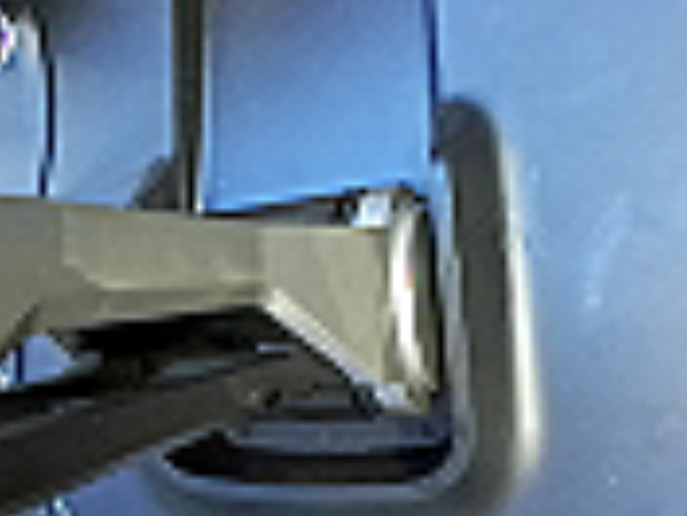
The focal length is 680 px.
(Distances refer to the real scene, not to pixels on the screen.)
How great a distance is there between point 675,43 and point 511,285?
0.503ft

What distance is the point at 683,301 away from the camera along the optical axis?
0.362 m

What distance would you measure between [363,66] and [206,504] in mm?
314

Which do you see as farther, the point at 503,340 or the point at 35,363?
the point at 35,363

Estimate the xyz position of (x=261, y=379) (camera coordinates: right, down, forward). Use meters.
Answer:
(-0.032, 0.047, 0.259)

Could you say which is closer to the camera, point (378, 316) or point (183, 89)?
point (378, 316)

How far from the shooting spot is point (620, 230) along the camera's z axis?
377 millimetres

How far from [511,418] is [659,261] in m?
0.114

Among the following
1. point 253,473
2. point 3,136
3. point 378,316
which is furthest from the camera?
point 3,136

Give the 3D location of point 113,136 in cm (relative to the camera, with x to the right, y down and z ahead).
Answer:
(-17.5, -9.1, 51.3)

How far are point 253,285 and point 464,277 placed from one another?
18.8 centimetres

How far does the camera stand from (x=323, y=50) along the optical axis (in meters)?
0.491

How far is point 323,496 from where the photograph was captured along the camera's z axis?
0.393 metres

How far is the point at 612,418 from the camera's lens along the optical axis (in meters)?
0.366

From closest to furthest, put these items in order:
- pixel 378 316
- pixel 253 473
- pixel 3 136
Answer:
1. pixel 378 316
2. pixel 253 473
3. pixel 3 136

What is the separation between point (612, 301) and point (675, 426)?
71mm

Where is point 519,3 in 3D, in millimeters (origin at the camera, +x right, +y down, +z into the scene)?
(102, -147, 415)

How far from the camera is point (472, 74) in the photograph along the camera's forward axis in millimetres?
418

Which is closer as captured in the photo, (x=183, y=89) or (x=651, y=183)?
(x=651, y=183)

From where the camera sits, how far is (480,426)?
15.28 inches

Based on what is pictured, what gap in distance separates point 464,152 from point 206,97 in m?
0.212

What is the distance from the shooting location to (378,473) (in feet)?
1.307

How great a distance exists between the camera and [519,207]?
397mm
